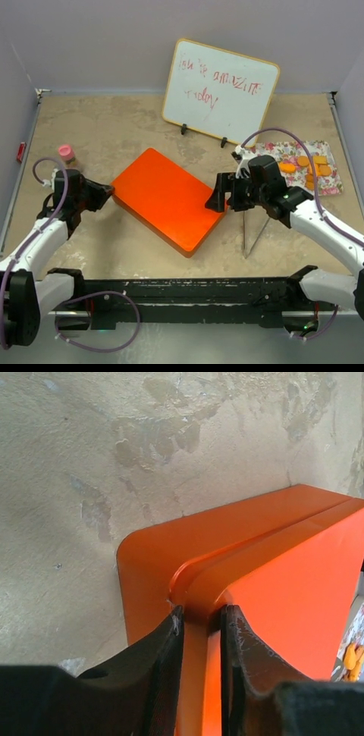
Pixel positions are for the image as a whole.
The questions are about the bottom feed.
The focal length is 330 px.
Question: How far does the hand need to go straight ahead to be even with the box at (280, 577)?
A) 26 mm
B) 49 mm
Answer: A

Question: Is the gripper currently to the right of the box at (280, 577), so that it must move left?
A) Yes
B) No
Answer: B

